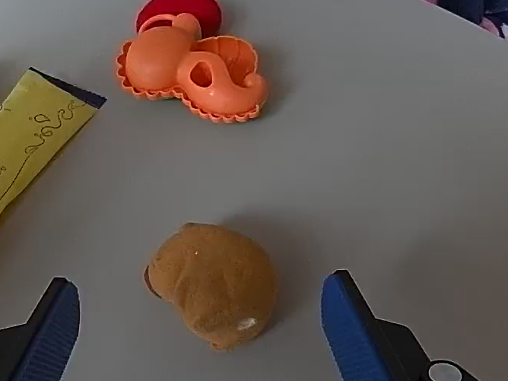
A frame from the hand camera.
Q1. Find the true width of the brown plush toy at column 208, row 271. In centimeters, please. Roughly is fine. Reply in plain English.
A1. Measured across, the brown plush toy at column 208, row 271 comes to 4 centimeters.

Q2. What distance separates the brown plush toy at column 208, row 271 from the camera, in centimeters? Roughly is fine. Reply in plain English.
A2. In this image, the depth of the brown plush toy at column 208, row 271 is roughly 14 centimeters.

